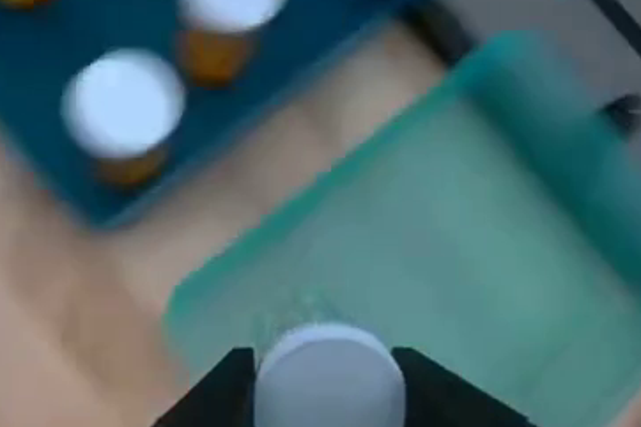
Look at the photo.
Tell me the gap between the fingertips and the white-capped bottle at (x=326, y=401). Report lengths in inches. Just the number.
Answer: 0.7
